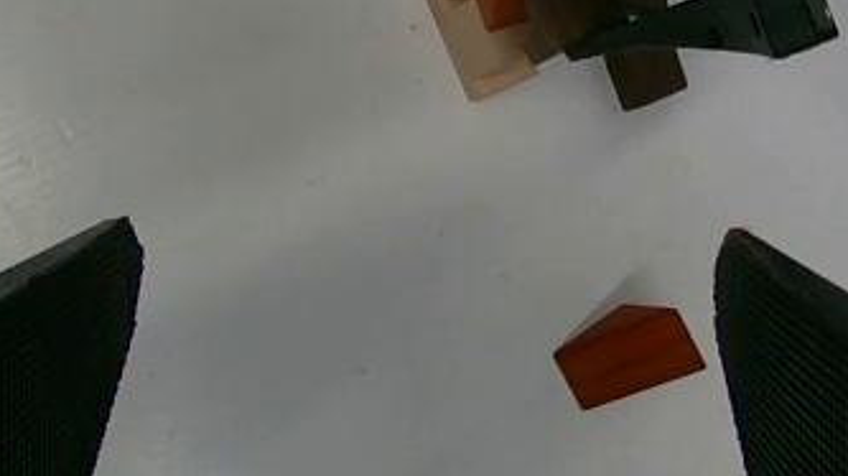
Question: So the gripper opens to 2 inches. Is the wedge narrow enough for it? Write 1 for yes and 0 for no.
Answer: 1

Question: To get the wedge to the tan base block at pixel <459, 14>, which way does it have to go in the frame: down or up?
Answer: Up

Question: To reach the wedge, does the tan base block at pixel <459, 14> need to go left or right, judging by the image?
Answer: Right

